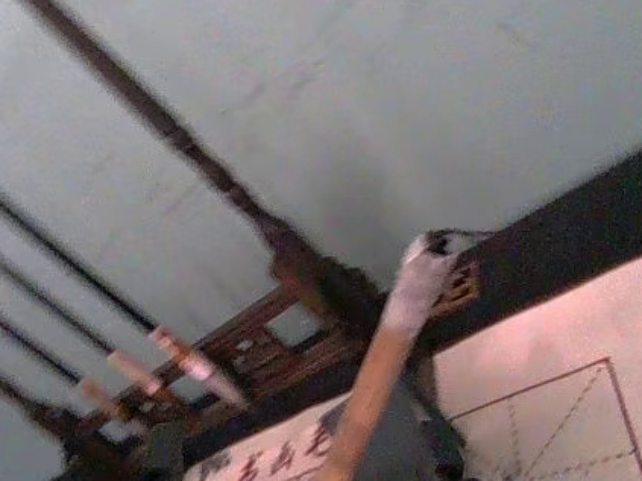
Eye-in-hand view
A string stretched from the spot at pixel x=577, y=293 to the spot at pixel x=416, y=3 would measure 18.5 cm.
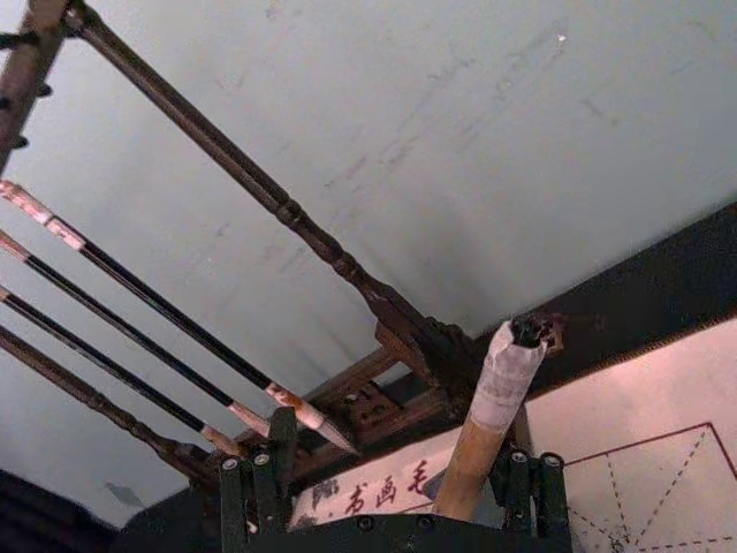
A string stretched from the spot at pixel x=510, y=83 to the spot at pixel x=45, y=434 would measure 80.8 cm.
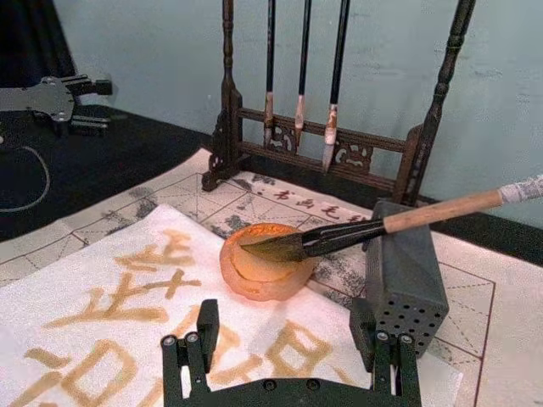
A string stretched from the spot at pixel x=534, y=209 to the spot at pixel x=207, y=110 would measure 54.9 cm.
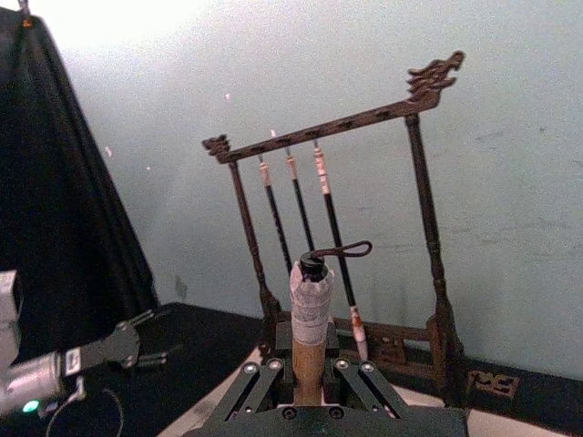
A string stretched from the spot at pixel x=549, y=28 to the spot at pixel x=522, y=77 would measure 4.4 cm.
